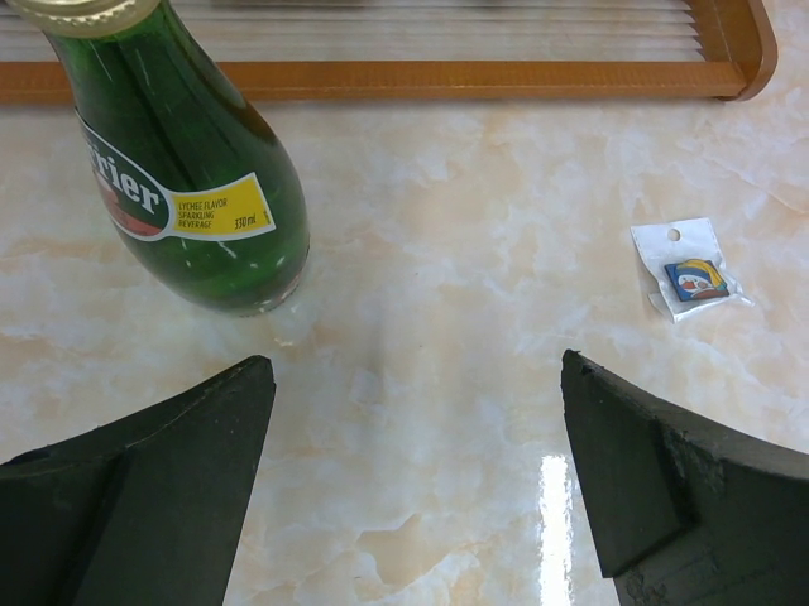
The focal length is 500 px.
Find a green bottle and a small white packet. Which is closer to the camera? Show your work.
Green bottle: at (200, 186), depth ≈ 13.4 cm
Small white packet: at (680, 253), depth ≈ 28.9 cm
Compare the depths: 13.4 < 28.9
Closer: green bottle
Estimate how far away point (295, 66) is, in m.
0.264
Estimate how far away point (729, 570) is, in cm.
6.9
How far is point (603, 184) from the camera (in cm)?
29.6
